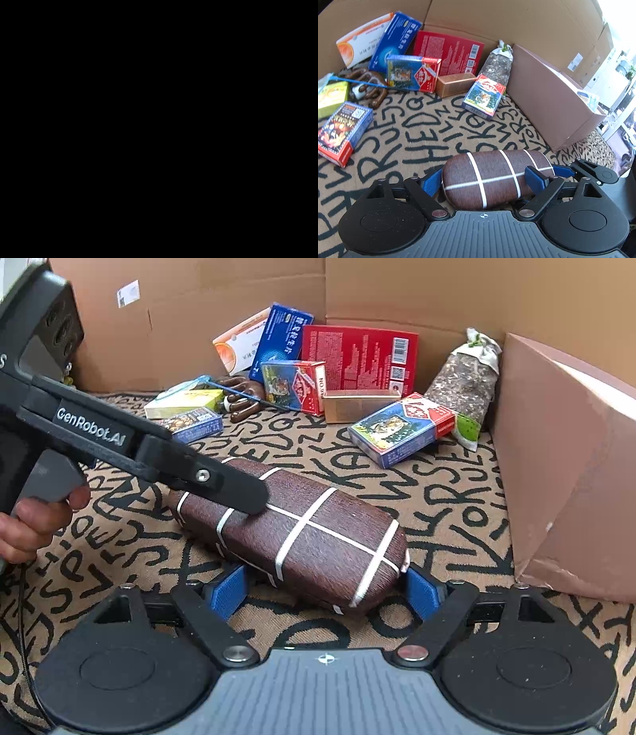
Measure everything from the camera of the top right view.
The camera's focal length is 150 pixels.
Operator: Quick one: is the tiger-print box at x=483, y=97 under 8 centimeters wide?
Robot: Yes.
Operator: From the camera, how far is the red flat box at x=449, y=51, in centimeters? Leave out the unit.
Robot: 23.7
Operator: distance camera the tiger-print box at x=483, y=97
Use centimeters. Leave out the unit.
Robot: 26.4
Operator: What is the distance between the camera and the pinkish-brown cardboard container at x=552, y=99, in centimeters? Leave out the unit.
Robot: 26.5
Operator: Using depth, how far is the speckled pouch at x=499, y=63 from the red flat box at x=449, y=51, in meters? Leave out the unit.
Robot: 0.114
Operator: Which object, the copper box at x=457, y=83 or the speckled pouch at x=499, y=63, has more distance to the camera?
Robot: speckled pouch
